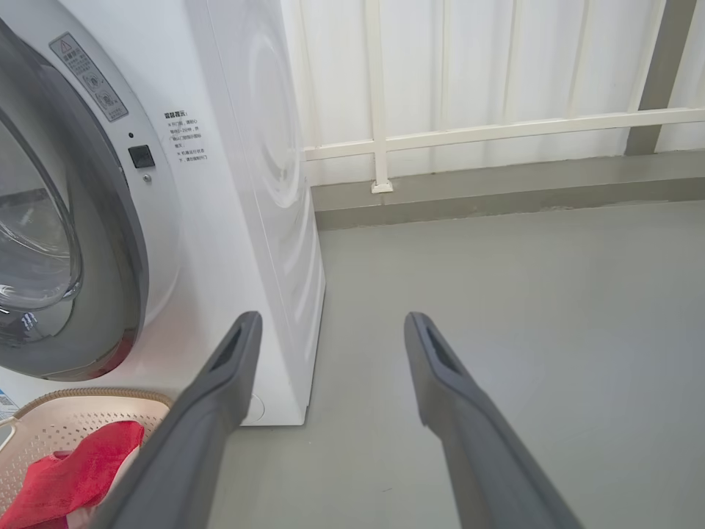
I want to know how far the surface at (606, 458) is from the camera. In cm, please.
Its depth is about 48.9 centimeters.
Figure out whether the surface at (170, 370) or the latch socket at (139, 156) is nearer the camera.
The latch socket at (139, 156) is closest.
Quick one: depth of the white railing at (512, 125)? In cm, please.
106.4 centimeters.
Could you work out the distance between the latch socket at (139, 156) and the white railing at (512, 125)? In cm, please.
approx 102.9 centimeters
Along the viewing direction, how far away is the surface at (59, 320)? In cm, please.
Estimated at 38.4 centimeters.
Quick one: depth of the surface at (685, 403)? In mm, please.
542 millimeters from the camera.
